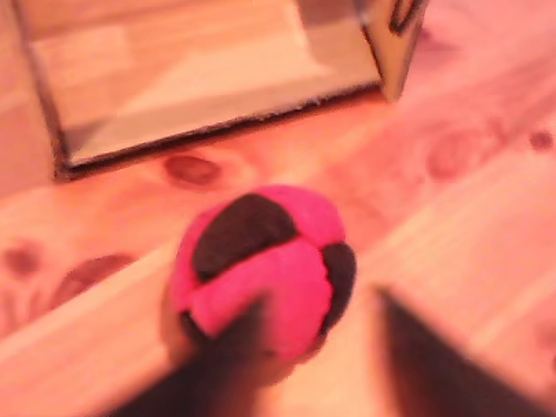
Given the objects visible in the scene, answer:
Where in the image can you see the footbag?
(262, 271)

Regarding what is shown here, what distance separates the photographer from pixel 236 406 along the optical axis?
0.291 ft

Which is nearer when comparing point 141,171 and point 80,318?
point 80,318

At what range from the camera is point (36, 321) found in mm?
209

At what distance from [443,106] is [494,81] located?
0.034 metres

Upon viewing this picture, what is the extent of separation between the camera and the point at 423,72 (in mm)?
294

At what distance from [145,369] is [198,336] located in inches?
1.11

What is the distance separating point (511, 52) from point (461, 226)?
0.382 feet

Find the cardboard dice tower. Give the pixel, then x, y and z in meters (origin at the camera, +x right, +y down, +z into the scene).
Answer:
(197, 11), at (-0.033, -0.081, 0.253)

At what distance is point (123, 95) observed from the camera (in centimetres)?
24.2

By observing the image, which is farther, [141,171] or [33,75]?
[141,171]

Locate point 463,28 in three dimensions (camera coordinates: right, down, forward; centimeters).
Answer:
(9.6, -9.4, 31.6)

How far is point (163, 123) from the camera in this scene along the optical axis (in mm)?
245

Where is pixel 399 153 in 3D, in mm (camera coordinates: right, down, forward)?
(52, -24, 263)

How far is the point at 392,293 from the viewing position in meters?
0.224

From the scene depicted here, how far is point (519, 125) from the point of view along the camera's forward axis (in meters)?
0.277

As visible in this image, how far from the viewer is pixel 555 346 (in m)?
0.216

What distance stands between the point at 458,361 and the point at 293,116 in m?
0.188

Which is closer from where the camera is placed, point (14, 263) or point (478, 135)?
point (14, 263)
